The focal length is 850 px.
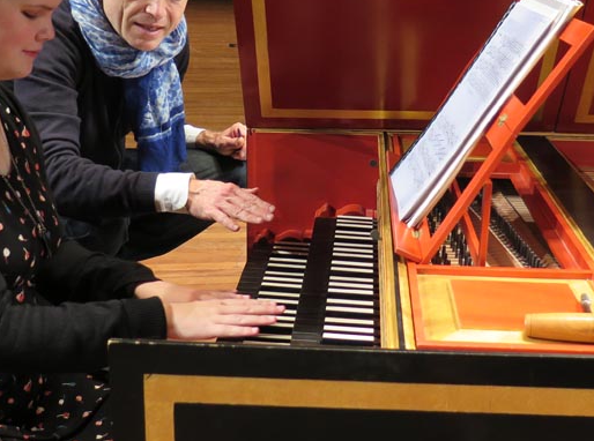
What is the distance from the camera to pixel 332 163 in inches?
95.8

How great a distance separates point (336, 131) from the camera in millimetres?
2416

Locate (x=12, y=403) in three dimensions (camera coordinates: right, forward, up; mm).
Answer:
(-473, 1453, -303)

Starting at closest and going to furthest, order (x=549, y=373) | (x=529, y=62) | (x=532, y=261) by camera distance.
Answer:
(x=549, y=373)
(x=529, y=62)
(x=532, y=261)

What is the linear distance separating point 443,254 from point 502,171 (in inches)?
12.9

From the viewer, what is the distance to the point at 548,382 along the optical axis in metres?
0.96

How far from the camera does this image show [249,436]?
1008mm

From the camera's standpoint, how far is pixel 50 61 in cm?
213

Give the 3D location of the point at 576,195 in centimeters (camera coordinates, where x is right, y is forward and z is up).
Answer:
(61, 185, 5)

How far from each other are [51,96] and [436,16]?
100 cm

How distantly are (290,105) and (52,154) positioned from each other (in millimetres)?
679

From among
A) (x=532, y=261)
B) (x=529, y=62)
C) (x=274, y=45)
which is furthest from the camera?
(x=274, y=45)

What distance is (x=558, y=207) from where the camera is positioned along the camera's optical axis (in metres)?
1.80

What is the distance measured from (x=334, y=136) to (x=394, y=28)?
0.36 metres

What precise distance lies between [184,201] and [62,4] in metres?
0.63

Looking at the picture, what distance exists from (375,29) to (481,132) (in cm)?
86

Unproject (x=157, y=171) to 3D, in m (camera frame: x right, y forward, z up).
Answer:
(-0.41, 2.56, 0.15)

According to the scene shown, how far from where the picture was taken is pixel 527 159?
82.5 inches

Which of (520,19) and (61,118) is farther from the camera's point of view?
(61,118)

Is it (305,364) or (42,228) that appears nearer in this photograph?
(305,364)

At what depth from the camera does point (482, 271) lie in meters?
1.48

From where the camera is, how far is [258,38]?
88.4 inches

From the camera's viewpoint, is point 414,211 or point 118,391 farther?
point 414,211
